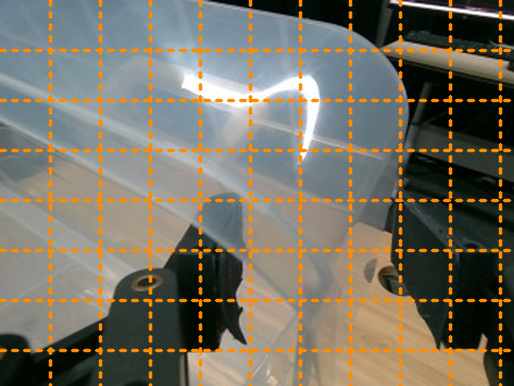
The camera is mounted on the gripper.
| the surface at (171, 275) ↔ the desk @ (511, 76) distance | 123 cm |
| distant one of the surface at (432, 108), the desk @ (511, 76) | The surface at (432, 108) |
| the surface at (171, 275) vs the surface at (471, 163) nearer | The surface at (171, 275) |
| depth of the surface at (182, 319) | 6 cm |
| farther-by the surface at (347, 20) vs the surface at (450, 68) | 92 cm |
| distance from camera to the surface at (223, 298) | 8 cm |
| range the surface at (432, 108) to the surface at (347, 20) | 68 cm |
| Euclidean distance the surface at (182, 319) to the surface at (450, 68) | 115 cm |
